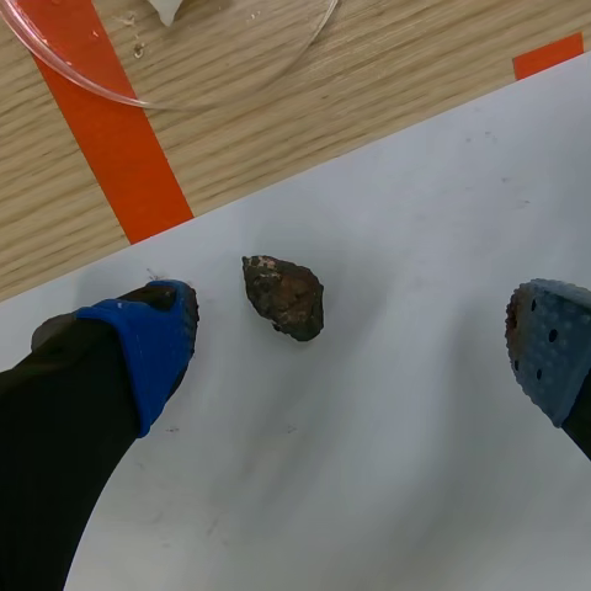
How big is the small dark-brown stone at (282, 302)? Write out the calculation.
Real size: about 2.0 cm
Edges: (282, 260), (282, 333)
Size in pixels = 333 - 260 = 73 px
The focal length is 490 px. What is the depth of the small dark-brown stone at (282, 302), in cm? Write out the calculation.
Depth = focal length * real size / size in pixels = 490 * 2.0 / 73 = 13.4 cm
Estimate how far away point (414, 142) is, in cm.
13.5
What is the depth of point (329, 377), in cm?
15.5
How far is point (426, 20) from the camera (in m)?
0.126
